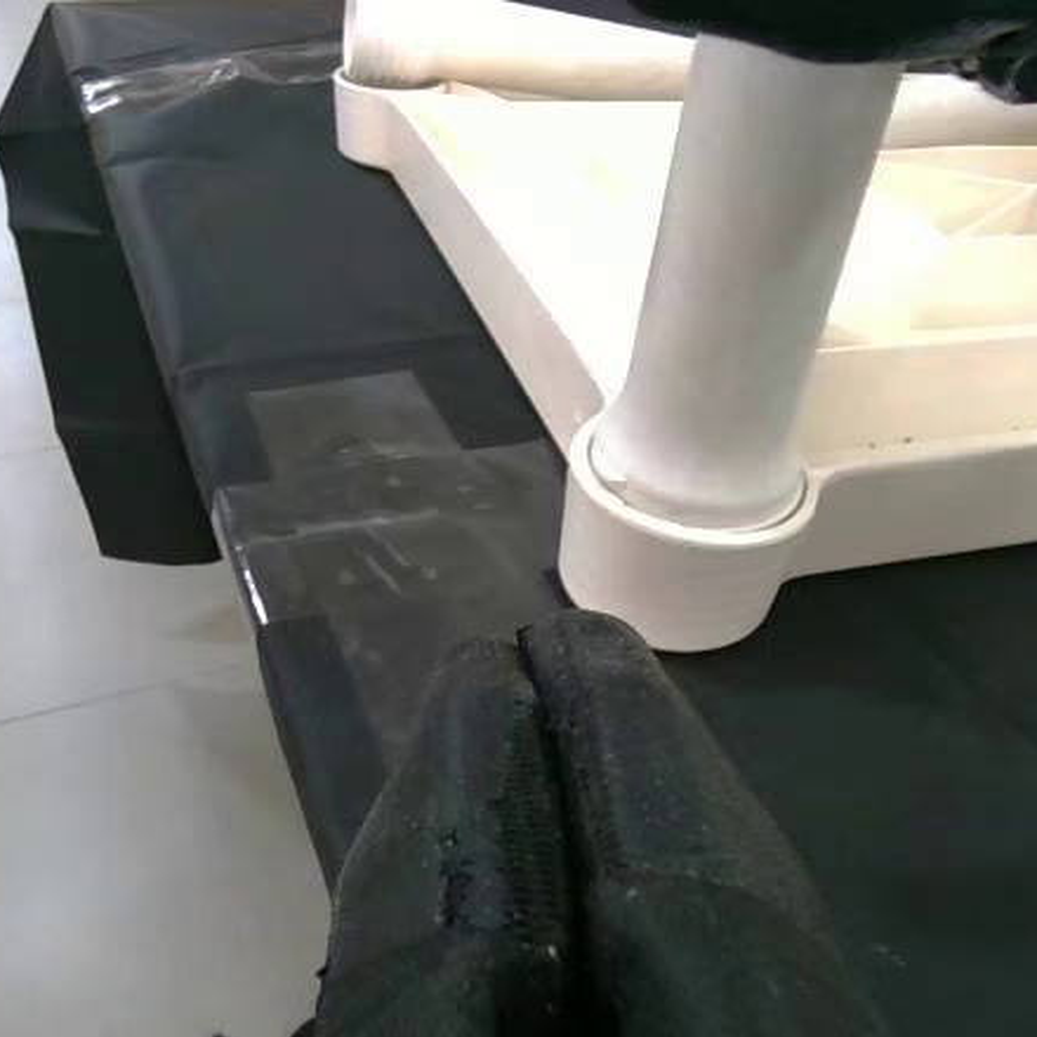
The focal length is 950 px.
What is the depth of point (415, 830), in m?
0.066
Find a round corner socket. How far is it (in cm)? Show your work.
Position in the image: (696, 588)
Edge pixels: (564, 512), (781, 584)
Apparent span = sqrt((781 - 564)**2 + (584 - 512)**2) = 229 px
Physical span ~ 4.7 cm
Distance from the camera = focal length * physical span / apparent span = 950 * 4.7 / 229 = 19.5 cm
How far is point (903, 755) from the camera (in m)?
0.190
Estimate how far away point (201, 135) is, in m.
0.420
